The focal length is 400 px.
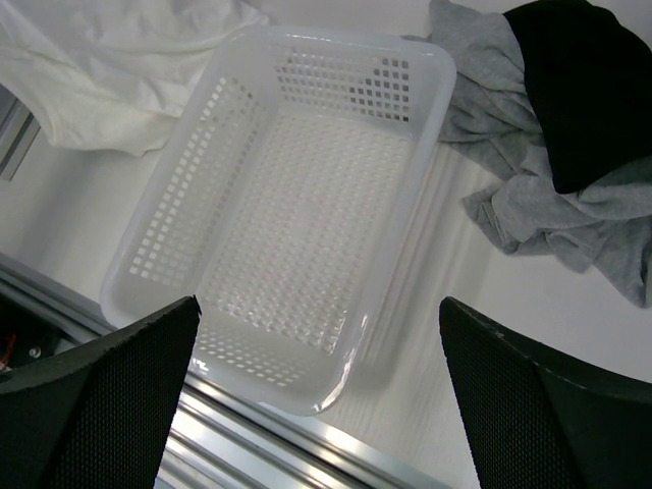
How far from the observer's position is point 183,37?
0.533 m

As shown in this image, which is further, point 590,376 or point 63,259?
point 63,259

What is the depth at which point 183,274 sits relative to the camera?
0.458m

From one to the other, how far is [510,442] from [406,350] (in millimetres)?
311

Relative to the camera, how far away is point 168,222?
16.95 inches

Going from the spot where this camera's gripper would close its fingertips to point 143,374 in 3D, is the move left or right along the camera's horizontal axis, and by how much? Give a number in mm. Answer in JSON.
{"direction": "left", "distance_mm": 44}

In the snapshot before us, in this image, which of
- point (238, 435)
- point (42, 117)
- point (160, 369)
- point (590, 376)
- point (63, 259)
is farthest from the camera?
point (63, 259)

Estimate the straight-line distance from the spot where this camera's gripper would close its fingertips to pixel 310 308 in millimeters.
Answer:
289

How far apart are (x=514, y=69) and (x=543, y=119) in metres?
0.064

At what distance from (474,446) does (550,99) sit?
32.4 cm

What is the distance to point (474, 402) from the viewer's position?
116 mm

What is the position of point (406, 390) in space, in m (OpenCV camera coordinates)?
(0.079, 0.139, 0.387)

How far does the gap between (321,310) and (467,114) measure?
0.258m

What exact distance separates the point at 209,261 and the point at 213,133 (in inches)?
5.88

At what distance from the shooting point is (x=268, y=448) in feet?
1.328

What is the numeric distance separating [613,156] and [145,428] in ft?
1.062

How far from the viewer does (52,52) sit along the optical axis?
485 mm

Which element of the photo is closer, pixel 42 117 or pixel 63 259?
pixel 42 117

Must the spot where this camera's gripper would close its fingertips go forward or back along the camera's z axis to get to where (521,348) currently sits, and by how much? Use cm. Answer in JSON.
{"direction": "back", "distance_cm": 5.4}

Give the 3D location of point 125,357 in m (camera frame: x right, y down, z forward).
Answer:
(-0.048, 0.026, 0.094)

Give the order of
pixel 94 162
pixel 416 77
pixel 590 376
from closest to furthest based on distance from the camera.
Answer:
pixel 590 376 < pixel 416 77 < pixel 94 162

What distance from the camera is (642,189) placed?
0.888 feet

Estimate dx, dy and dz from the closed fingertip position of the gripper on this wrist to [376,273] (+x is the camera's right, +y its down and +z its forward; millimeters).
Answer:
(45, 1, 175)

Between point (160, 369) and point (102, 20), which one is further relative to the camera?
point (102, 20)

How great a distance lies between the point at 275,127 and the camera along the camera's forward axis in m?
0.515

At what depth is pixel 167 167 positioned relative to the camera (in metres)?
0.415

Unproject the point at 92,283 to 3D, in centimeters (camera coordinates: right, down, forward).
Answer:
(-31.2, 4.8, 52.8)
